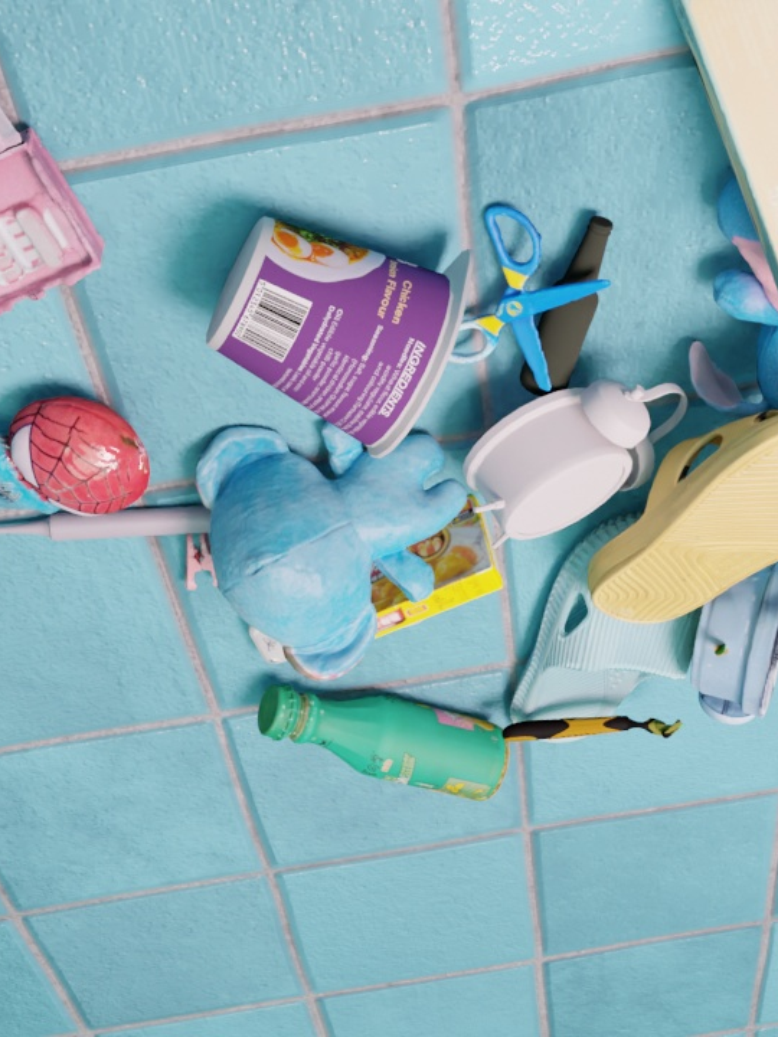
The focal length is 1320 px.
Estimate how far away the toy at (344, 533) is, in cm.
91.0
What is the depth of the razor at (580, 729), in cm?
106.7
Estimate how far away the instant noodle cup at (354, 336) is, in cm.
78.6
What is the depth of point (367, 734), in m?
1.053
